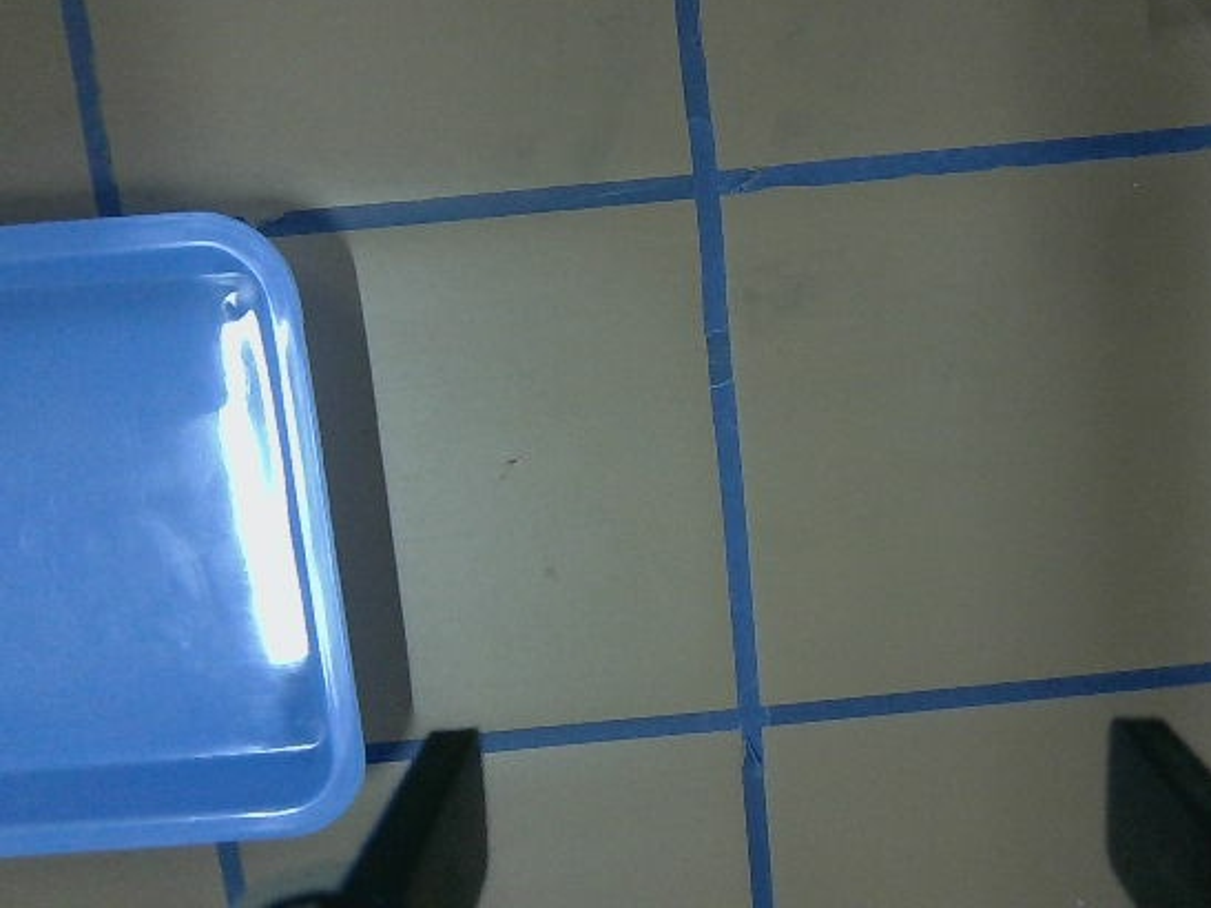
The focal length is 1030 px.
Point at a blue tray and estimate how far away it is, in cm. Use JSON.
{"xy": [180, 707], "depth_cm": 46.0}
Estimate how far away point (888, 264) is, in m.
0.435
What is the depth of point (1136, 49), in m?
0.422
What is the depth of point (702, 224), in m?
0.430
